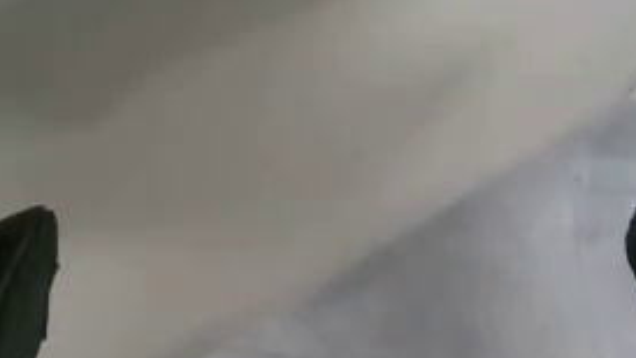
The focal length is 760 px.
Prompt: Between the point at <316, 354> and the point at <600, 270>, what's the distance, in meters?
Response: 0.266m

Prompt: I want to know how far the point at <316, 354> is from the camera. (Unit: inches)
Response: 27.7in

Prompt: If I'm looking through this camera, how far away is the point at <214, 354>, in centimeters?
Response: 73.1cm

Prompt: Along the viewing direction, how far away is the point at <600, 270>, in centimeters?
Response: 66.9cm

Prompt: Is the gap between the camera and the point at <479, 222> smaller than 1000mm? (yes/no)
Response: yes

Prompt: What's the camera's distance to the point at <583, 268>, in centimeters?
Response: 67.2cm

